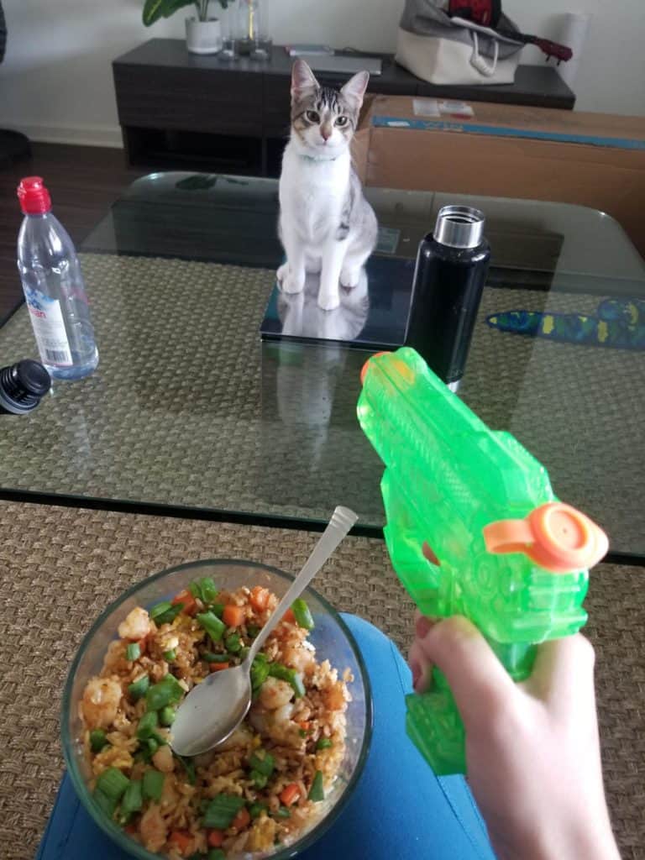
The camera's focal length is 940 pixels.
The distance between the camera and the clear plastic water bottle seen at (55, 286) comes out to 97.6 cm.
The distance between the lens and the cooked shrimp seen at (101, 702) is 60.5 cm.
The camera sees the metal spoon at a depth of 62.9 cm.
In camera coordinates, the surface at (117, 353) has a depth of 98.0 cm.
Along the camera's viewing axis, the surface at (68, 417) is 87.4 cm out.
